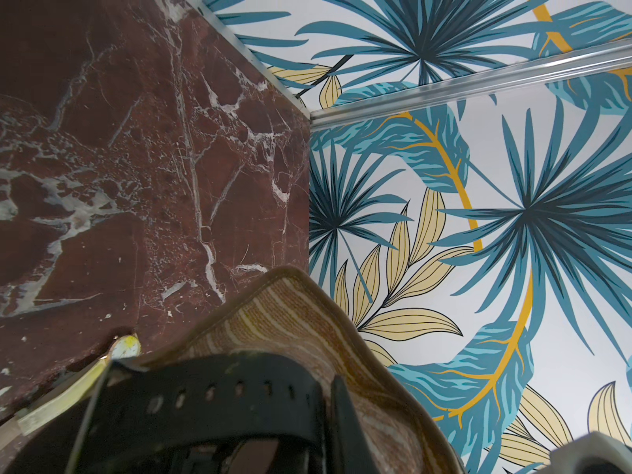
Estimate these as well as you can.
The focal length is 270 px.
Looking at this photo, what's the depth of pixel (626, 147)?
(A) 94.7 cm
(B) 194.5 cm
(C) 399.4 cm
(D) 46.1 cm
(D)
From where this photo was taken, how far away is pixel (209, 266)?
(A) 14.1 cm
(B) 37.3 cm
(C) 23.0 cm
(D) 60.6 cm
(B)
what is distance of pixel (215, 49) to the camera
(A) 66.7 cm
(B) 38.6 cm
(C) 199.5 cm
(D) 115.4 cm
(B)
